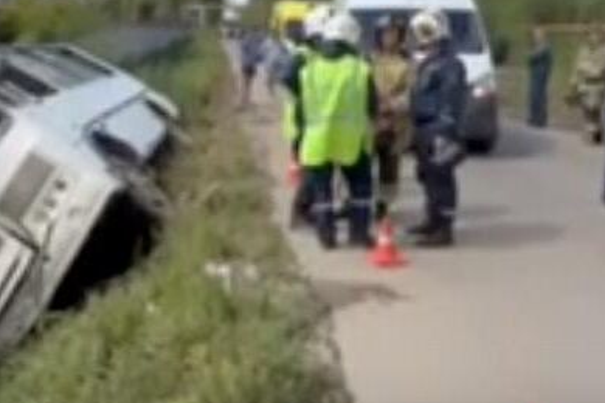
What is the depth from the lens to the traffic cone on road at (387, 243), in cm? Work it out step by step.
Opposite edges: (388, 217), (388, 268)
Physical span across the line of sight ≈ 34.5 cm
Span in pixels = 268 − 217 = 51 px
Focal length ≈ 1340 px
Distance = focal length × physical span / span in pixels = 1340 × 34.5 / 51 = 906.5 cm
